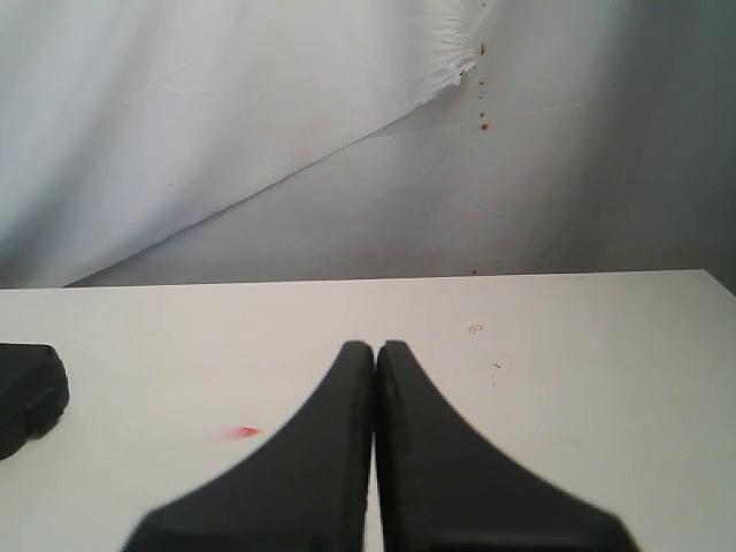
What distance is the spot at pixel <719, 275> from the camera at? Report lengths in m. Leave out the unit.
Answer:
0.970
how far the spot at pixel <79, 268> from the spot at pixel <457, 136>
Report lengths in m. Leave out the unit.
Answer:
0.682
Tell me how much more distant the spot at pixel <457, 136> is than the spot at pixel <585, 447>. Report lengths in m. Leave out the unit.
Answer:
0.471
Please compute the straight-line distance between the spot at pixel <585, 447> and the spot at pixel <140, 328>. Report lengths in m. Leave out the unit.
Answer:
0.462
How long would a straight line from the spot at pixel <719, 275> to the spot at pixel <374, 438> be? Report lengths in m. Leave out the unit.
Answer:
1.048
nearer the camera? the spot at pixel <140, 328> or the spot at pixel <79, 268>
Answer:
spot at pixel <140, 328>
